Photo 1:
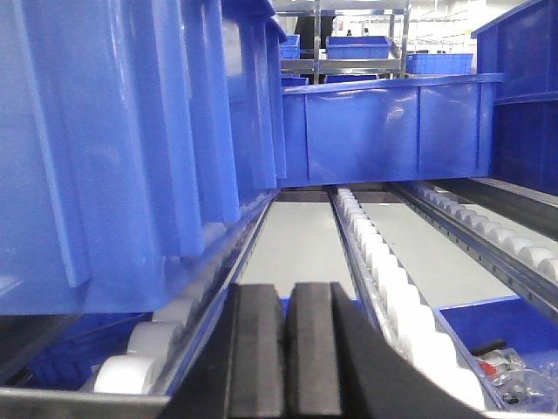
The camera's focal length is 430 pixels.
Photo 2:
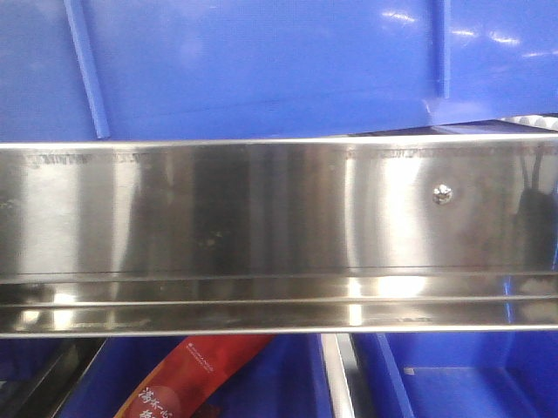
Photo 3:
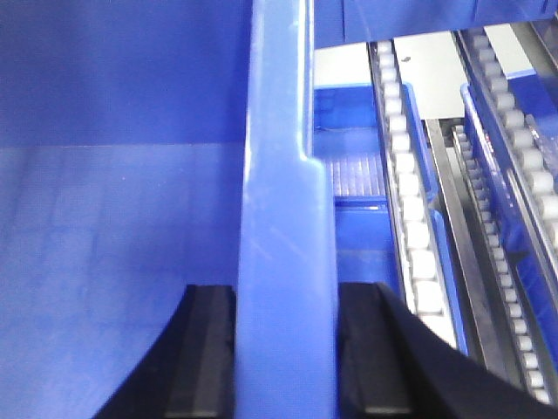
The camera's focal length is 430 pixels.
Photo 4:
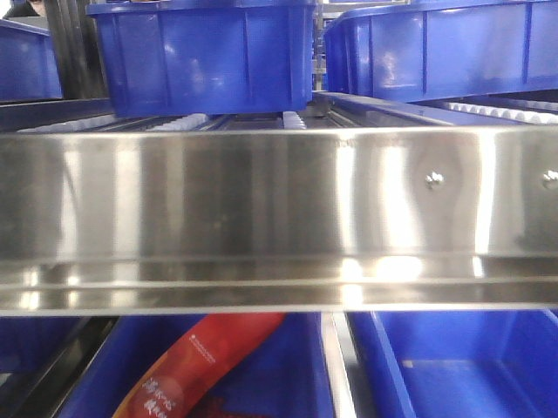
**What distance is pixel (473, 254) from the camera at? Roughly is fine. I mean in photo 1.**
19 inches

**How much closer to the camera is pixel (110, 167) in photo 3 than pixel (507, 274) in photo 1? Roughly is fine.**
4 inches

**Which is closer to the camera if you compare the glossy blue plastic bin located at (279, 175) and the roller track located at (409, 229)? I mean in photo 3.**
The glossy blue plastic bin

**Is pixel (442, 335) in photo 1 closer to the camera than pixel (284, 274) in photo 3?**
No

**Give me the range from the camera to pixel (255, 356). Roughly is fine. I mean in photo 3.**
4 inches

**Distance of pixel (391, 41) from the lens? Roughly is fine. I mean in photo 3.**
26 inches

